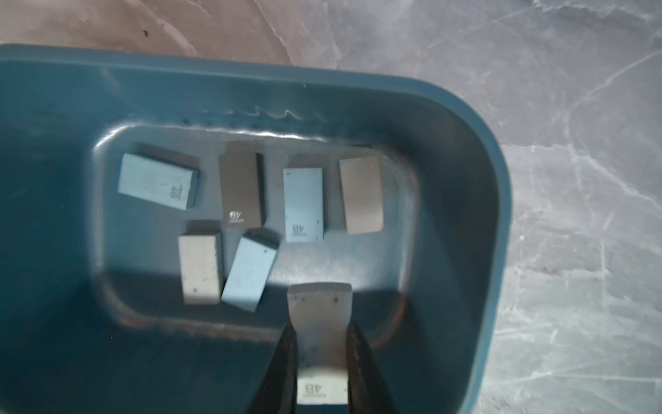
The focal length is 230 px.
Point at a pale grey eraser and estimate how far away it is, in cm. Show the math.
Position in the image: (162, 183)
Edges: (120, 172), (195, 192)
Apparent size = √((195 - 120)² + (192 - 172)²) = 78 px
Physical size ≈ 4.7 cm
Depth = focal length × physical size / apparent size = 230 × 4.7 / 78 = 13.9 cm
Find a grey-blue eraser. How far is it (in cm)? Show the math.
Position in the image: (302, 180)
Edges: (284, 205), (322, 204)
Apparent size = √((322 - 284)² + (205 - 204)²) = 38 px
Physical size ≈ 2.4 cm
Depth = focal length × physical size / apparent size = 230 × 2.4 / 38 = 14.5 cm
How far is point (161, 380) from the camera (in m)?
0.136
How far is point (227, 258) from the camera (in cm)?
16.2
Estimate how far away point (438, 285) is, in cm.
13.1
